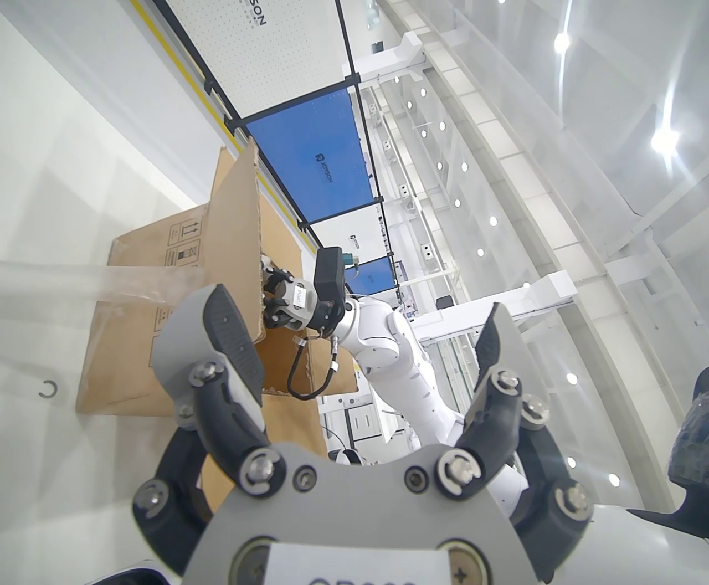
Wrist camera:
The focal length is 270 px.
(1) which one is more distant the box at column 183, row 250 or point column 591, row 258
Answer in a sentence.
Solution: Point column 591, row 258 is further.
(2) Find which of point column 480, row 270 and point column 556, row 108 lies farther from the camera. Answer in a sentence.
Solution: Point column 480, row 270 is deeper.
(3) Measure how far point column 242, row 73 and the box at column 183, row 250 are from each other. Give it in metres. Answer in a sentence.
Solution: I get 2.37 m.
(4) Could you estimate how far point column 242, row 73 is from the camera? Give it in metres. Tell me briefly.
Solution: Estimated at 1.91 m.
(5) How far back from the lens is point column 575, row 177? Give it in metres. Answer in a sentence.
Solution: That's 4.16 m.
